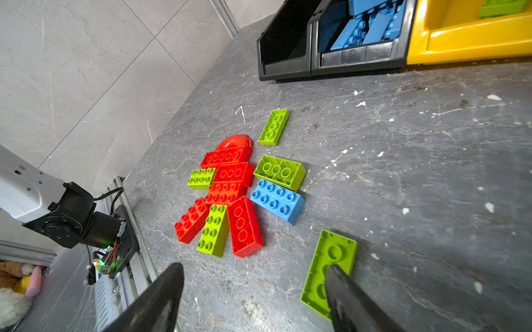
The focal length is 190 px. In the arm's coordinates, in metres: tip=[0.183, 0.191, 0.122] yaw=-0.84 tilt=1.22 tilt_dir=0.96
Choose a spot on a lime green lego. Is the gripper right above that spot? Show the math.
Lime green lego: at (211, 244)
Where the gripper would land: (314, 295)
Offset right in the picture ~ -0.121 m
Offset up in the picture ~ 0.060 m
Picture right, in the arm's axes = (cos(yaw), sin(yaw)) = (cos(-0.84), sin(-0.84)) = (0.667, -0.745)
Picture up, in the arm's axes = (-sin(yaw), cos(yaw)) = (0.745, 0.667)
Move = offset right * picture right + offset up * picture up = -0.121 * (0.667, -0.745) + 0.060 * (0.745, 0.667) = (-0.036, 0.130) m
Goal = tip + move = (0.183, 0.191) + (-0.036, 0.130) = (0.147, 0.321) m
Distance to move = sqrt((-0.036)**2 + 0.130**2) = 0.135 m
Lined up (within 0.02 m)? 0.135 >= 0.02, so no
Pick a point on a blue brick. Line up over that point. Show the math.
Blue brick: at (283, 202)
Where the gripper would land: (314, 295)
Offset right in the picture ~ -0.015 m
Offset up in the picture ~ 0.086 m
Picture right, in the arm's axes = (cos(yaw), sin(yaw)) = (cos(-0.84), sin(-0.84)) = (0.667, -0.745)
Picture up, in the arm's axes = (-sin(yaw), cos(yaw)) = (0.745, 0.667)
Move = offset right * picture right + offset up * picture up = -0.015 * (0.667, -0.745) + 0.086 * (0.745, 0.667) = (0.054, 0.069) m
Goal = tip + move = (0.183, 0.191) + (0.054, 0.069) = (0.237, 0.260) m
Distance to move = sqrt(0.054**2 + 0.069**2) = 0.088 m
Lined up already (within 0.02 m)? 0.088 >= 0.02, so no
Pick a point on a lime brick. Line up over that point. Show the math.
Lime brick: at (274, 127)
Where the gripper would land: (314, 295)
Offset right in the picture ~ -0.020 m
Offset up in the picture ~ 0.226 m
Picture right, in the arm's axes = (cos(yaw), sin(yaw)) = (cos(-0.84), sin(-0.84)) = (0.667, -0.745)
Picture up, in the arm's axes = (-sin(yaw), cos(yaw)) = (0.745, 0.667)
Move = offset right * picture right + offset up * picture up = -0.020 * (0.667, -0.745) + 0.226 * (0.745, 0.667) = (0.155, 0.166) m
Goal = tip + move = (0.183, 0.191) + (0.155, 0.166) = (0.338, 0.357) m
Distance to move = sqrt(0.155**2 + 0.166**2) = 0.227 m
Lined up already (within 0.02 m)? 0.227 >= 0.02, so no
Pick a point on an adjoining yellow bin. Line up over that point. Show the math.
Adjoining yellow bin: at (451, 36)
Where the gripper would land: (314, 295)
Offset right in the picture ~ 0.187 m
Offset up in the picture ~ 0.183 m
Picture right, in the arm's axes = (cos(yaw), sin(yaw)) = (cos(-0.84), sin(-0.84)) = (0.667, -0.745)
Picture up, in the arm's axes = (-sin(yaw), cos(yaw)) = (0.745, 0.667)
Move = offset right * picture right + offset up * picture up = 0.187 * (0.667, -0.745) + 0.183 * (0.745, 0.667) = (0.261, -0.017) m
Goal = tip + move = (0.183, 0.191) + (0.261, -0.017) = (0.444, 0.174) m
Distance to move = sqrt(0.261**2 + (-0.017)**2) = 0.262 m
Lined up already (within 0.02 m)? 0.262 >= 0.02, so no
